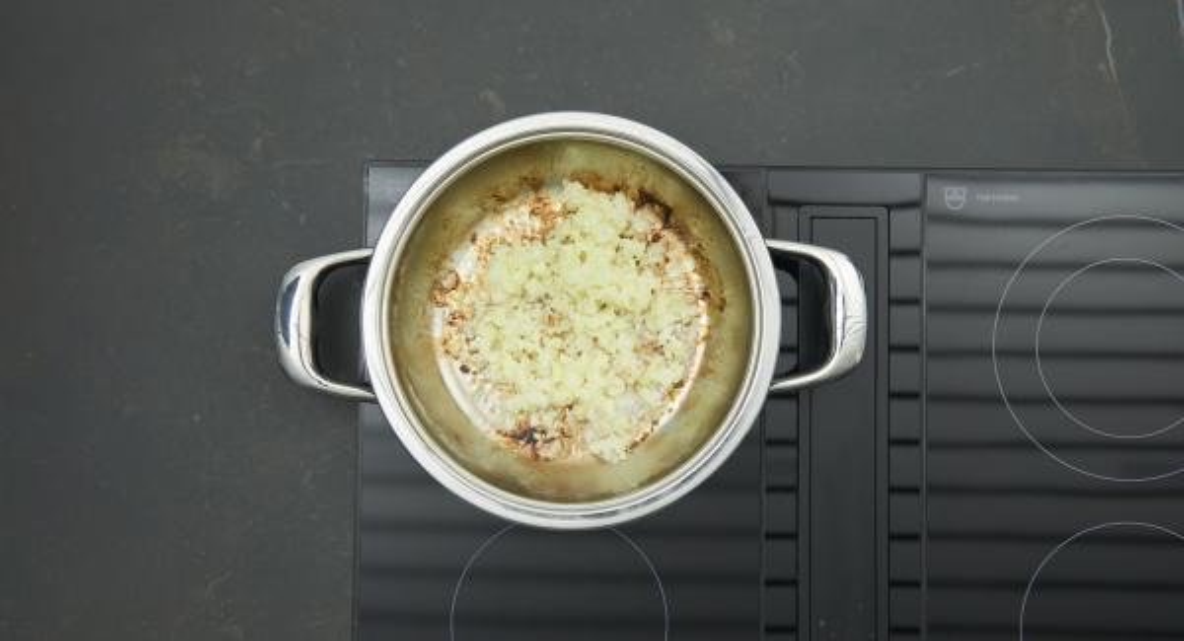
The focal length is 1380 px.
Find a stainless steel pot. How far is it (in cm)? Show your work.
Location: (454, 219)
Edge pixels: (277, 322), (865, 318)
Apparent size = sqrt((865 - 277)**2 + (322 - 318)**2) = 588 px
Real size ~ 38.0 cm
Distance = focal length * real size / apparent size = 1380 * 38.0 / 588 = 89.2 cm
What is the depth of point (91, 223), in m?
1.020
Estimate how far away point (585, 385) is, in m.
0.930
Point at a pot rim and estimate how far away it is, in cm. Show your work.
Location: (752, 275)
Edge pixels: (433, 476), (709, 164)
Apparent size = sqrt((709 - 433)**2 + (476 - 164)**2) = 417 px
Real size ~ 25.6 cm
Distance = focal length * real size / apparent size = 1380 * 25.6 / 417 = 84.7 cm
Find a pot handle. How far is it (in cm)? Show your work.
Location: (837, 312)
Edge pixels: (827, 249), (833, 377)
Apparent size = sqrt((833 - 827)**2 + (377 - 249)**2) = 128 px
Real size ~ 8.0 cm
Distance = focal length * real size / apparent size = 1380 * 8.0 / 128 = 86.2 cm
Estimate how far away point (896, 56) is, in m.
1.012
